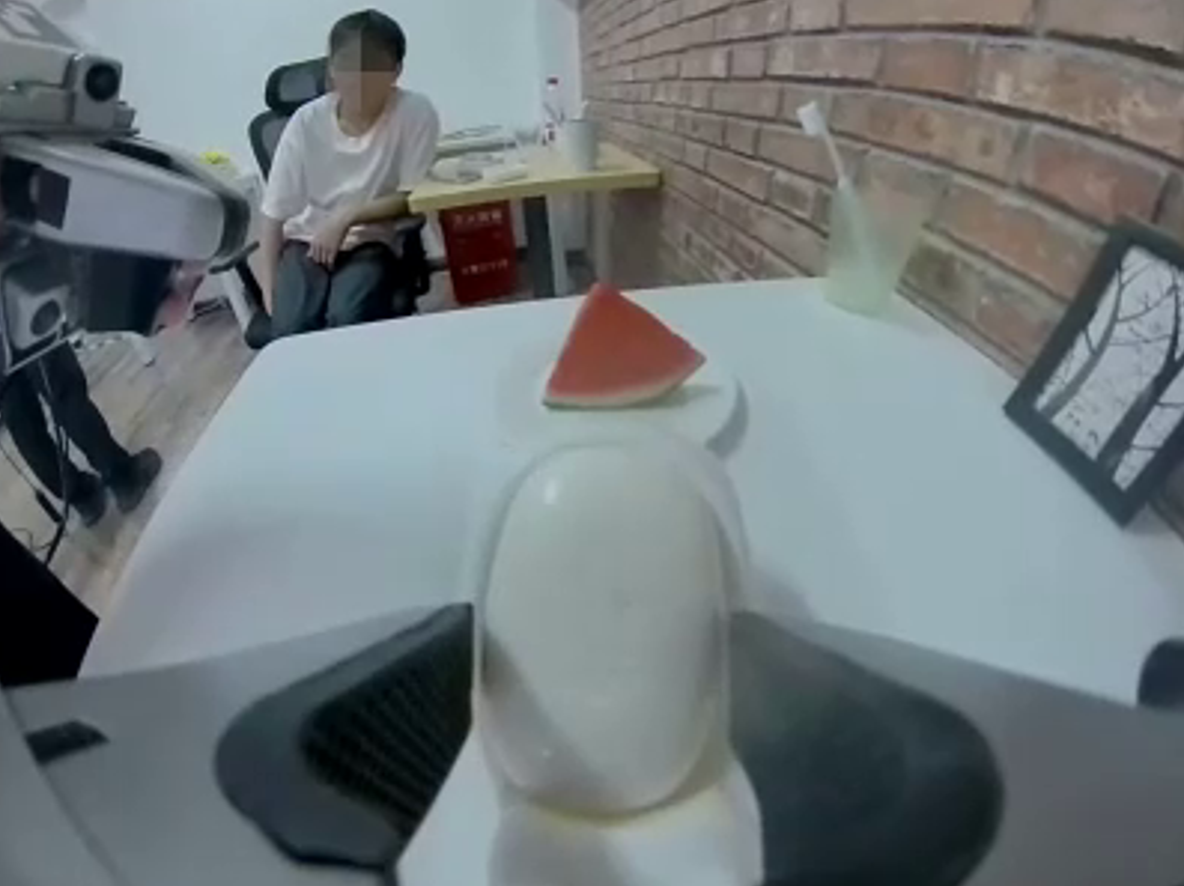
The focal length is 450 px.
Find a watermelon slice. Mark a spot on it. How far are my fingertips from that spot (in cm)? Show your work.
Where the fingertips would meet: at (584, 612), depth ~ 10.7 cm
Watermelon slice: at (627, 347), depth ~ 23.9 cm
Ahead = object depth - fingertip depth = 23.9 - 10.7 = 13.2 cm
Right of the fingertips ~ 1.5 cm
Down from the fingertips ~ -8.1 cm
Distance = sqrt(ahead**2 + right**2 + down**2) = sqrt(13.2**2 + 1.5**2 + (-8.1)**2) = 15.6 cm
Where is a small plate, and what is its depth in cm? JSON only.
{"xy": [717, 410], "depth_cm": 25.5}
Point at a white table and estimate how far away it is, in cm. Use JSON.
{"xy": [955, 487], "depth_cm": 20.7}
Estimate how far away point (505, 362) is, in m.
0.310
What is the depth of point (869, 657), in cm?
6.1
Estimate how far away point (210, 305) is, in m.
2.323
